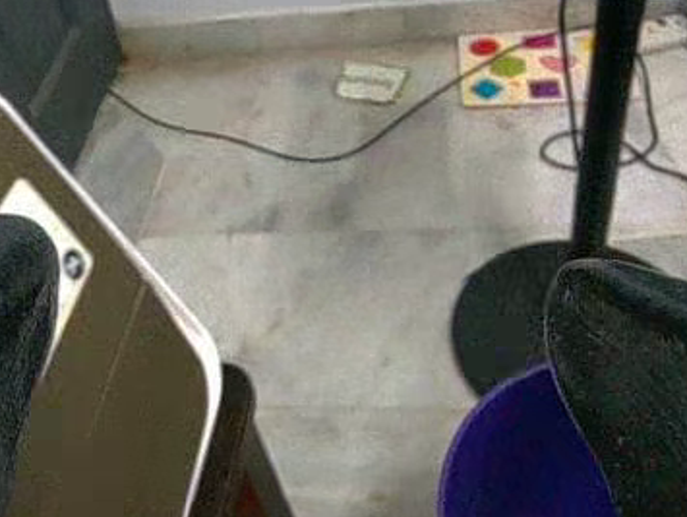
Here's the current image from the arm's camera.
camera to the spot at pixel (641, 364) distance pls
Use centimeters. 8.7 cm
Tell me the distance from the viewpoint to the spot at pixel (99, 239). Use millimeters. 332 mm
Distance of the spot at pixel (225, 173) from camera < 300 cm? yes
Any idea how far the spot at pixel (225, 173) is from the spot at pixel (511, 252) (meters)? 0.466 m
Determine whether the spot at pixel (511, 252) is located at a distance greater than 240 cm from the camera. no
